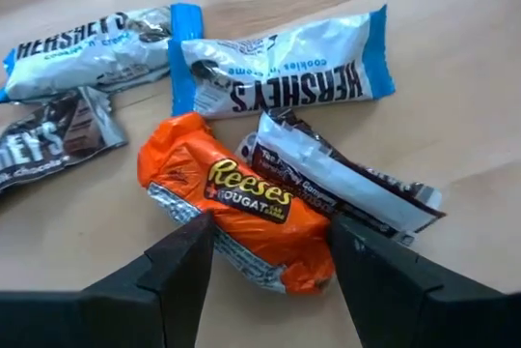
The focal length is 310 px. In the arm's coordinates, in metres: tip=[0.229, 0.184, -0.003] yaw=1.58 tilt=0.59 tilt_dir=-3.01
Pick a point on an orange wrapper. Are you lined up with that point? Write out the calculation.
Orange wrapper: pixel (194, 177)
Spot straight below the gripper: (276, 231)
Offset right in the picture ≈ -0.029 m
Offset up in the picture ≈ 0.020 m
Picture right, in the arm's axes = (cos(yaw), sin(yaw)) = (cos(1.58), sin(1.58)) = (-0.009, 1.000)
Picture up, in the arm's axes = (-sin(yaw), cos(yaw)) = (-1.000, -0.009)
Move = offset right × picture right + offset up × picture up = -0.029 × (-0.009, 1.000) + 0.020 × (-1.000, -0.009) = (-0.020, -0.029) m
Target = tip + move = (0.229, 0.184) + (-0.020, -0.029) = (0.209, 0.155) m
Length of the move = √((-0.020)² + (-0.029)²) = 0.035 m
Lined up (within 0.02 m)? 0.035 ≥ 0.02, so no
